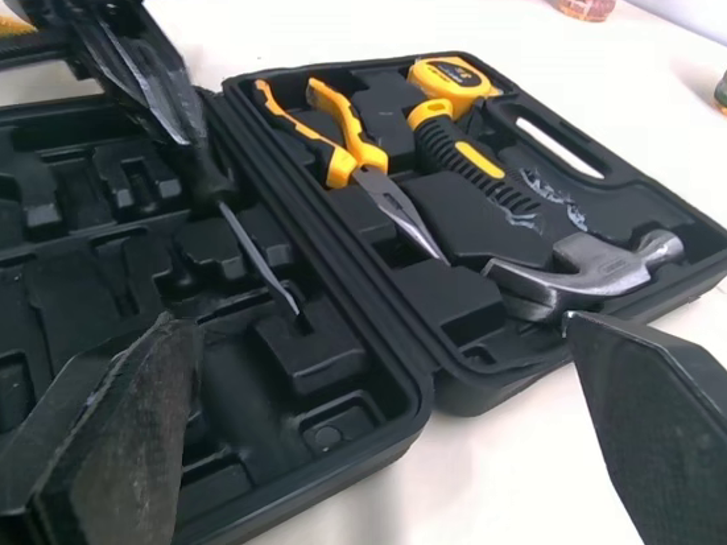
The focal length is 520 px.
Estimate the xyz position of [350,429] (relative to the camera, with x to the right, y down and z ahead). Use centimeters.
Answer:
(-0.5, 5.4, 17.8)

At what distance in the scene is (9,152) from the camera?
0.773ft

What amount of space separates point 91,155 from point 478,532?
9.61 inches

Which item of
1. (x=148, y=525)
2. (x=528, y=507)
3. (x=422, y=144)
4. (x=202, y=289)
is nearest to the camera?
(x=148, y=525)

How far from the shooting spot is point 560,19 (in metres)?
0.56

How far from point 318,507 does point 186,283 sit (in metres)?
0.10

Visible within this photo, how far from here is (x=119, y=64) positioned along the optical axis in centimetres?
22.0

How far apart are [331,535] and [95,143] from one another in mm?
226

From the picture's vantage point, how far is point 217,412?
0.17 metres

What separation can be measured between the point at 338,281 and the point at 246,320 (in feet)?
0.13

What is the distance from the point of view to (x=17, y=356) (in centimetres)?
17.9

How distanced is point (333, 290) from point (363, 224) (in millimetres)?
46

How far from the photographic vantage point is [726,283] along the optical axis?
28.1 centimetres

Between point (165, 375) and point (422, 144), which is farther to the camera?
point (422, 144)

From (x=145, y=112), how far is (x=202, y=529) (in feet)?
0.56

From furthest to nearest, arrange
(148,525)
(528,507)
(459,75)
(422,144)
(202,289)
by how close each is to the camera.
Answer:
(459,75), (422,144), (202,289), (528,507), (148,525)

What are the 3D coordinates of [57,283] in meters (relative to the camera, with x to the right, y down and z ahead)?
(-0.113, 0.004, 0.187)

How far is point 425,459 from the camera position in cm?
18.1

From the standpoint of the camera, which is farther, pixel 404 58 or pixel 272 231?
pixel 404 58

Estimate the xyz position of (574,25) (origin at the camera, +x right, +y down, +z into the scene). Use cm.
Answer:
(22.4, -26.2, 55.3)

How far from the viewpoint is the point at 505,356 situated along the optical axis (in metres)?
0.20

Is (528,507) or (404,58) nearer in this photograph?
(528,507)

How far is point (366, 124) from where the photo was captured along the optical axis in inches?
11.47
